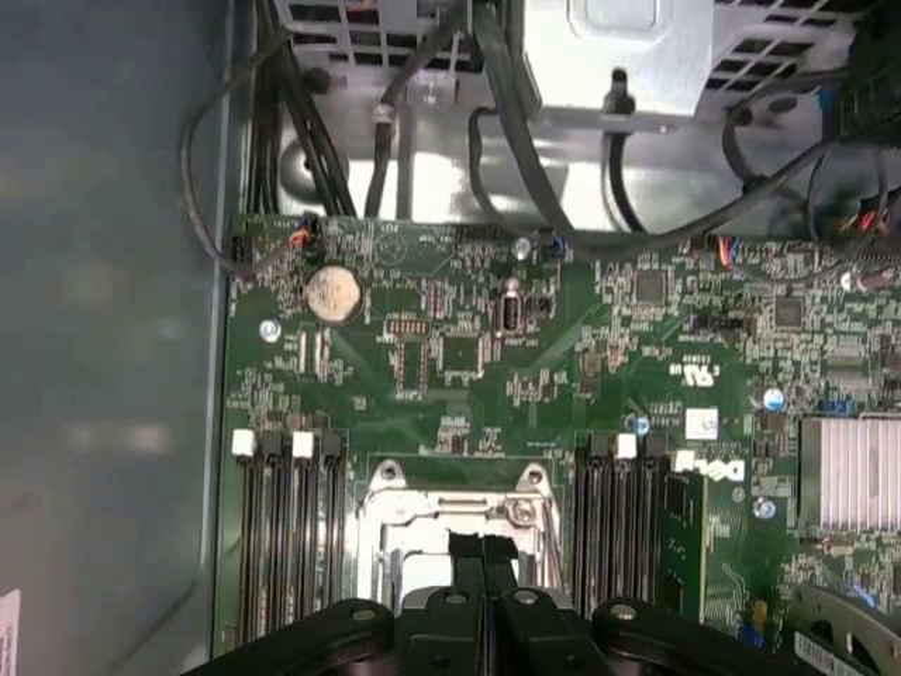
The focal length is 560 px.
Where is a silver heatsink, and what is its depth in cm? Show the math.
Pixel: (852, 472)
Endpoints: (849, 417), (849, 528)
Apparent size = 528 - 417 = 111 px
Real size ≈ 4.2 cm
Depth = focal length · real size / apparent size = 560 · 4.2 / 111 = 21.2 cm
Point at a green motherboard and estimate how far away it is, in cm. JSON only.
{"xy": [465, 354], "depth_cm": 21.6}
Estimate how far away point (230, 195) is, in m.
0.21
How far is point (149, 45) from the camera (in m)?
0.15
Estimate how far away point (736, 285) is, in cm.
22.4
